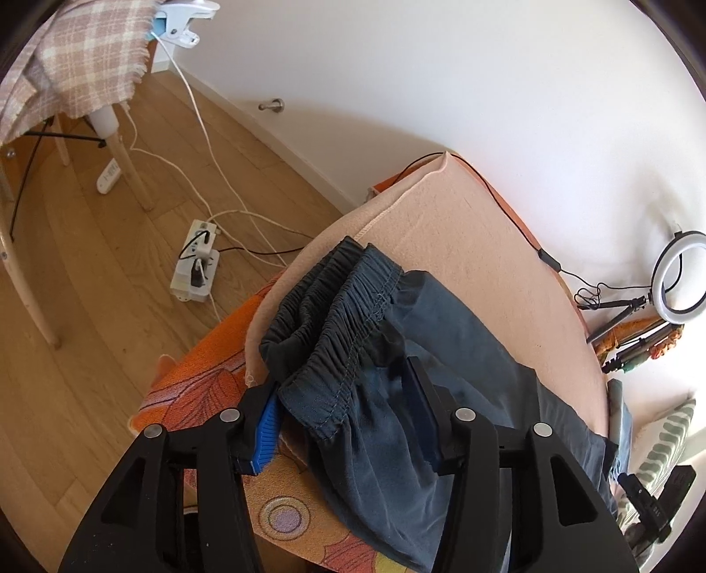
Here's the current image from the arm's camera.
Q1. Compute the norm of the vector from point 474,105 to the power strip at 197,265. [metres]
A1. Roughly 0.607 m.

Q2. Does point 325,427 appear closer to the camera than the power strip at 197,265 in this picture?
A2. Yes.

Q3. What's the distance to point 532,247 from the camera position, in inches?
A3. Roughly 17.6 in.

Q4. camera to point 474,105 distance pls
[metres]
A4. Roughly 0.419 m.

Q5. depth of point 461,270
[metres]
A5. Roughly 0.247 m.

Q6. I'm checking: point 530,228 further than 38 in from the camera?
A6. No.

